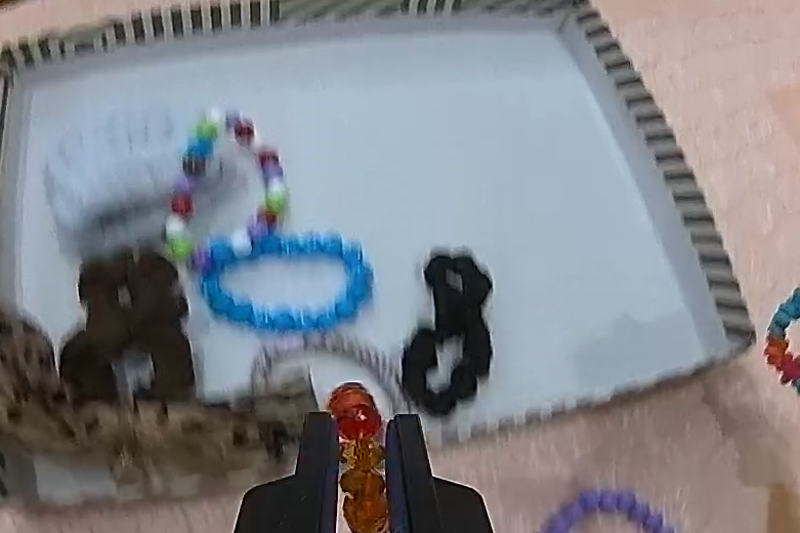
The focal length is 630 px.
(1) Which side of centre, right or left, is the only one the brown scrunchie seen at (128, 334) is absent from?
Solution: right
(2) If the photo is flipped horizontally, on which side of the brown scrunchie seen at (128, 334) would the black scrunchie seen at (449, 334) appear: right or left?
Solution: left
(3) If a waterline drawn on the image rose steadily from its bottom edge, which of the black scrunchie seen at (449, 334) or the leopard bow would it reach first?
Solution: the leopard bow
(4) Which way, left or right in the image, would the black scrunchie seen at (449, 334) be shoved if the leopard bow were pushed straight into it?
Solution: right
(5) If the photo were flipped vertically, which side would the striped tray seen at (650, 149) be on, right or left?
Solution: right
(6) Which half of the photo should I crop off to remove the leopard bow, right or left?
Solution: left
